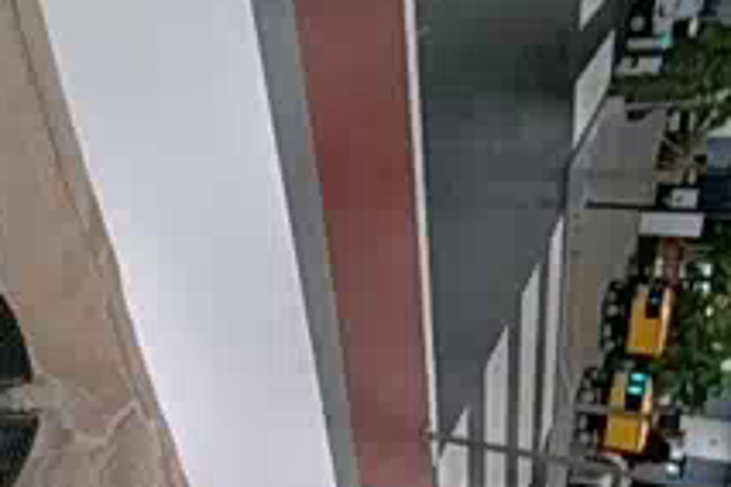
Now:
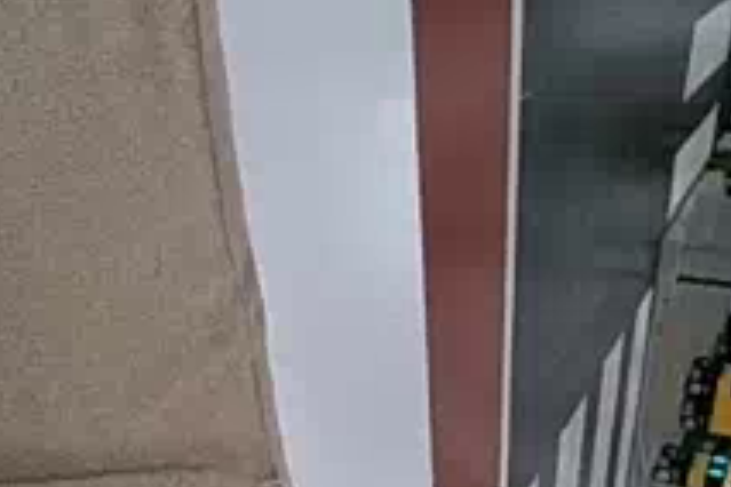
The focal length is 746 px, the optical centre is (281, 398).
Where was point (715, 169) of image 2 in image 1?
[615, 95]
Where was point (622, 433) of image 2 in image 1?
[545, 360]
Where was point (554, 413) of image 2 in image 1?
[477, 348]
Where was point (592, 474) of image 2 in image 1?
[519, 404]
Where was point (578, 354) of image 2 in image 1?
[496, 289]
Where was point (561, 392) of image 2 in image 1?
[482, 327]
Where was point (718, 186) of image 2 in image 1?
[619, 112]
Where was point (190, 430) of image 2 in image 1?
[48, 377]
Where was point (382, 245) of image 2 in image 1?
[235, 187]
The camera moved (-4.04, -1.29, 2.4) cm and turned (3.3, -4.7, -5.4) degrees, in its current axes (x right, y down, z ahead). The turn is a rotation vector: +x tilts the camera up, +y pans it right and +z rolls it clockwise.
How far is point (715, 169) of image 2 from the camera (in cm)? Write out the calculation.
In image 1: (615, 95)
Lens distortion: small
Without the rotation = (615, 95) rotated by (-3.3, 4.7, 5.4) degrees = (710, 168)
Shift in x = 710 - 715 = -5 px, too small to triangulate
Estimated depth ≈ 738.8 cm
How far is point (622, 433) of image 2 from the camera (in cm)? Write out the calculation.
In image 1: (545, 360)
Lens distortion: small
Without the rotation = (545, 360) rotated by (-3.3, 4.7, 5.4) degrees = (616, 431)
Shift in x = 616 - 622 = -6 px, too small to triangulate
Estimated depth ≈ 588.5 cm
